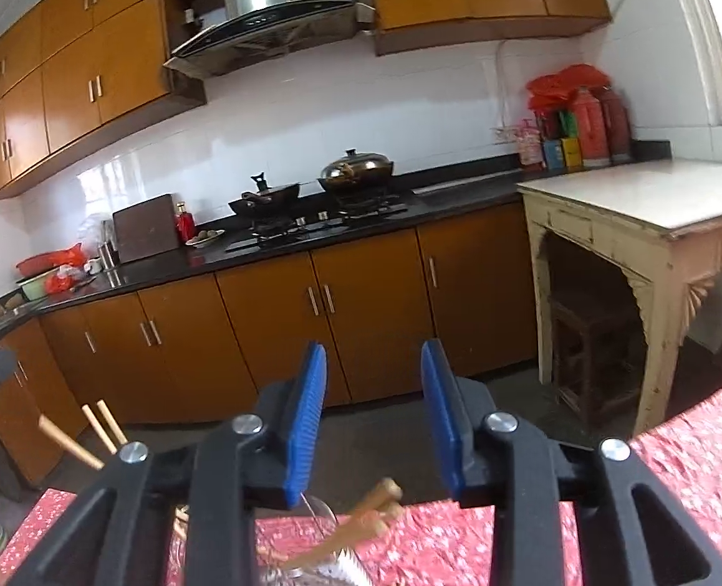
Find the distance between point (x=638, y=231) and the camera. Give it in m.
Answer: approx. 0.56 m
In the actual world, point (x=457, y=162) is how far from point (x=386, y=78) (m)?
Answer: approx. 0.52 m
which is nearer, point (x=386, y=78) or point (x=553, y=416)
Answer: point (x=553, y=416)
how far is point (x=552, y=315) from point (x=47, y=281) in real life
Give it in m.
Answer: approx. 2.40 m
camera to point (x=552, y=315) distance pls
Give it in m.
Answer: approx. 1.13 m
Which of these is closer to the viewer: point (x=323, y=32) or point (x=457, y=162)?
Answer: point (x=323, y=32)
